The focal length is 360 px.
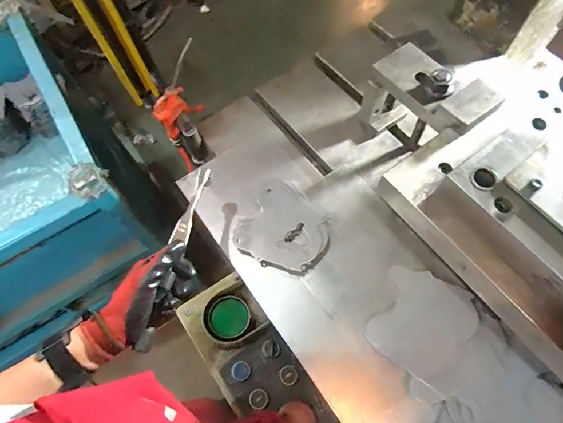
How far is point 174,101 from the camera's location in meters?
0.644

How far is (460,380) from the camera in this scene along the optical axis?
0.489m

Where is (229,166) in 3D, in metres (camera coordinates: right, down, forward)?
(-0.097, -0.083, 0.665)

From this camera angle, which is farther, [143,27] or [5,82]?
[143,27]

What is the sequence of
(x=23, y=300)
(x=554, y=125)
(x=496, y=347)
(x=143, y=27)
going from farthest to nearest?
(x=143, y=27) > (x=23, y=300) > (x=496, y=347) > (x=554, y=125)

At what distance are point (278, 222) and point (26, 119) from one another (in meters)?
0.878

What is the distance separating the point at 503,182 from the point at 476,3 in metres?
0.500

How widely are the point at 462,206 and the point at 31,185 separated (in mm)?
1108

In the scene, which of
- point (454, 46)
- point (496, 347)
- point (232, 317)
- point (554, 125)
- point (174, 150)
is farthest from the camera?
point (174, 150)

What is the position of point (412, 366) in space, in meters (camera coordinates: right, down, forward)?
(0.184, 0.216, 0.508)

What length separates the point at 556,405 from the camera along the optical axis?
0.454 m

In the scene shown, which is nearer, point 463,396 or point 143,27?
point 463,396

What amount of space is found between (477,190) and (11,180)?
1.169 meters

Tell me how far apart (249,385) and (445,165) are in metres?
0.444

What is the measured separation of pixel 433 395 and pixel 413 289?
5.76 inches

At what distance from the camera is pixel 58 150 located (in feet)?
3.424

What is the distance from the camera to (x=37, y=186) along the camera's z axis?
102.3 centimetres

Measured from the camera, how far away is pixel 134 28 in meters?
2.053

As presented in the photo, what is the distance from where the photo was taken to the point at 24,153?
1037 millimetres

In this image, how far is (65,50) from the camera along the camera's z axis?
185.9 centimetres

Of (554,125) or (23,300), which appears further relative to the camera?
(23,300)

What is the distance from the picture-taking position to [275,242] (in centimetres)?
58.2

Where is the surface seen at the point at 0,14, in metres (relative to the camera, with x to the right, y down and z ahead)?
(-0.712, -0.499, 0.896)
